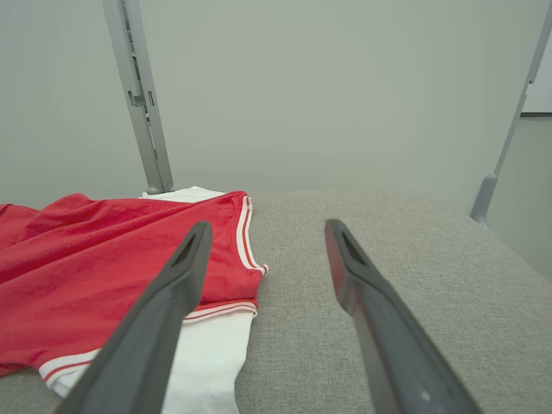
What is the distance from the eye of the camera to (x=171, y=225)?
339mm

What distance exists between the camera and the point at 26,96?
2.200 ft

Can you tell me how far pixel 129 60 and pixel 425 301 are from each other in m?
0.774

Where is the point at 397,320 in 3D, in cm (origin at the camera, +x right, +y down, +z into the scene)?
(2.9, 2.7, 6.9)

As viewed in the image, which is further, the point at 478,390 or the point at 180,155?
the point at 180,155

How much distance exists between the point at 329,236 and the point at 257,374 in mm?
157

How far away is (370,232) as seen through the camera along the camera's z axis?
14.62 inches

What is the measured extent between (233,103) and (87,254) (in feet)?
1.808

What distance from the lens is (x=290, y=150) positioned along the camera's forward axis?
2.626 ft

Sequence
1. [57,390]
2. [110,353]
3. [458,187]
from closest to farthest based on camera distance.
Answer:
1. [110,353]
2. [57,390]
3. [458,187]

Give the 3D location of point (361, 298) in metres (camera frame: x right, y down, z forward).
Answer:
(0.023, 0.025, 0.078)

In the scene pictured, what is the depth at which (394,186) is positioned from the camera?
2.886 ft

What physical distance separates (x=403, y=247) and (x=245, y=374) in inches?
9.18

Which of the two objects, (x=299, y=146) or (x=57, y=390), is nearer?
(x=57, y=390)

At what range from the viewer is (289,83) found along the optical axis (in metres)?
0.717

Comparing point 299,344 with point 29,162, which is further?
point 29,162

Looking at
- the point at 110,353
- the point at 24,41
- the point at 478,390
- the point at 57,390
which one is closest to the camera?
the point at 110,353

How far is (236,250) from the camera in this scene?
32.7 cm

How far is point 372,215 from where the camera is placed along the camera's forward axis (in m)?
0.414

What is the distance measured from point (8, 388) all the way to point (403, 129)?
89.5 cm

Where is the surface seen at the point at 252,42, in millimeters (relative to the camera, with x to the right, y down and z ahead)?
(-55, -392, 666)

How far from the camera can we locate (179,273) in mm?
82

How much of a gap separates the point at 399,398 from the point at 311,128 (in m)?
0.765
